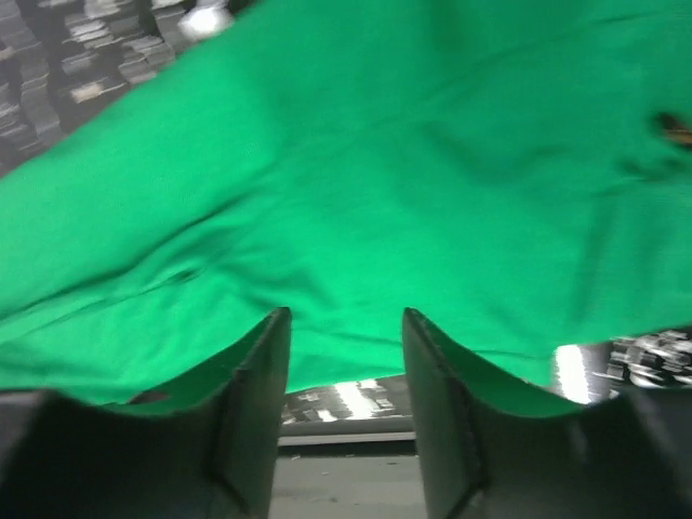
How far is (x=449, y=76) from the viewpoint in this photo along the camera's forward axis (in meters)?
0.161

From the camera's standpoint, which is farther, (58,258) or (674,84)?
(58,258)

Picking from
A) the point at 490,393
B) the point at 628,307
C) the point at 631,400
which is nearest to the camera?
the point at 631,400

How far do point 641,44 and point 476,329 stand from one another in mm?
143

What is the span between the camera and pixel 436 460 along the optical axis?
3.79 inches

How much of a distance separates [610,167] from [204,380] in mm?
162

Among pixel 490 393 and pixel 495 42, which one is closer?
pixel 490 393

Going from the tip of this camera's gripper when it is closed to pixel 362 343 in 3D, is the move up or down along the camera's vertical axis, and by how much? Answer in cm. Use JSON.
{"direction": "down", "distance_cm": 2.8}

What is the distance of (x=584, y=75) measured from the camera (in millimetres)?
147

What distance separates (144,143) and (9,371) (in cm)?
30.9

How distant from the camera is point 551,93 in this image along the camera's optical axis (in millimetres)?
152

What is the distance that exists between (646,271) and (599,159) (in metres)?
0.057

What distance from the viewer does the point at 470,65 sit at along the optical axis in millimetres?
156

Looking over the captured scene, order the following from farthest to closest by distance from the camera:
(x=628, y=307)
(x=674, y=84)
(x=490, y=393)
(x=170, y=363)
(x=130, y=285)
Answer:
(x=170, y=363)
(x=130, y=285)
(x=628, y=307)
(x=674, y=84)
(x=490, y=393)

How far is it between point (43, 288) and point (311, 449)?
0.769ft

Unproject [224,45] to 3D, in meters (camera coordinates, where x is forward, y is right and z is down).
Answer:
(0.174, -0.052, -0.090)

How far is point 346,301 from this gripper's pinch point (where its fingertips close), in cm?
9.0

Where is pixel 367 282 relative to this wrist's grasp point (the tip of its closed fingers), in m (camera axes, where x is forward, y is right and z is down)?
(0.079, 0.011, -0.009)

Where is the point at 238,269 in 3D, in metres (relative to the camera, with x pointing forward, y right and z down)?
(0.243, -0.064, 0.003)

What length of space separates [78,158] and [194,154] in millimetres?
75

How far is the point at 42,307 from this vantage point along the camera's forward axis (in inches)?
12.28

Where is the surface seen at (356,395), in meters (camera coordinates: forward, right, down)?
(0.289, 0.004, 0.089)

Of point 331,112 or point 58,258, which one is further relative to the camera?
point 58,258

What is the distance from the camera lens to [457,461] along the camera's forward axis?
0.253ft

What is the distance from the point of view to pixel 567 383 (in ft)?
0.785

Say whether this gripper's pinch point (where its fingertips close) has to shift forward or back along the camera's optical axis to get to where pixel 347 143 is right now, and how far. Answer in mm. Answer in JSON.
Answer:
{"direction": "forward", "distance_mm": 37}

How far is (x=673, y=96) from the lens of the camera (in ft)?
0.484
